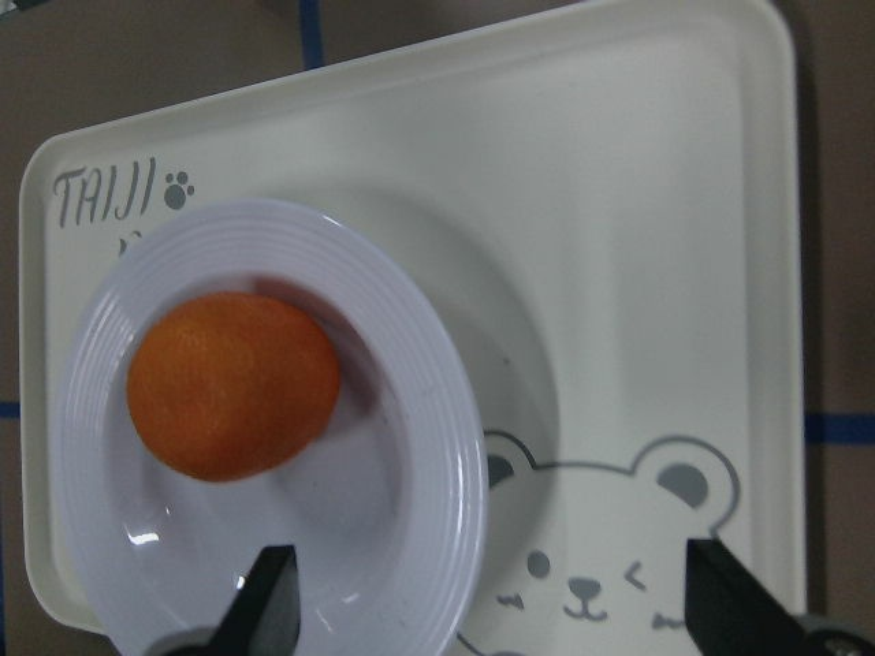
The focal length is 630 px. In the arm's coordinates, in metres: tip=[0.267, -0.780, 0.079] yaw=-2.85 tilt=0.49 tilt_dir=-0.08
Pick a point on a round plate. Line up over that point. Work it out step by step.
Round plate: pixel (378, 506)
Where the gripper would land: (573, 502)
Gap right in the image ≈ -0.080 m
Gap up in the image ≈ -0.006 m
Image right, in the arm's axes = (cos(yaw), sin(yaw)) = (cos(-2.85), sin(-2.85)) = (-0.958, -0.287)
Image up, in the arm's axes = (-sin(yaw), cos(yaw)) = (0.287, -0.958)
Move = gap right · image right + gap up · image up = -0.080 · (-0.958, -0.287) + (-0.006) · (0.287, -0.958) = (0.075, 0.029) m
Goal = tip + move = (0.267, -0.780) + (0.075, 0.029) = (0.342, -0.751) m
Length of the move = √(0.075² + 0.029²) = 0.080 m
Lined up before the move (within 0.02 m)? 0.080 ≥ 0.02, so no
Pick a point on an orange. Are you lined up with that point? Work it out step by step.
Orange: pixel (235, 375)
Where the gripper would land: (573, 502)
Gap right in the image ≈ -0.098 m
Gap up in the image ≈ 0.048 m
Image right, in the arm's axes = (cos(yaw), sin(yaw)) = (cos(-2.85), sin(-2.85)) = (-0.958, -0.287)
Image up, in the arm's axes = (-sin(yaw), cos(yaw)) = (0.287, -0.958)
Move = gap right · image right + gap up · image up = -0.098 · (-0.958, -0.287) + 0.048 · (0.287, -0.958) = (0.108, -0.018) m
Goal = tip + move = (0.267, -0.780) + (0.108, -0.018) = (0.375, -0.798) m
Length of the move = √(0.108² + (-0.018)²) = 0.109 m
Lined up (within 0.02 m)? 0.109 ≥ 0.02, so no
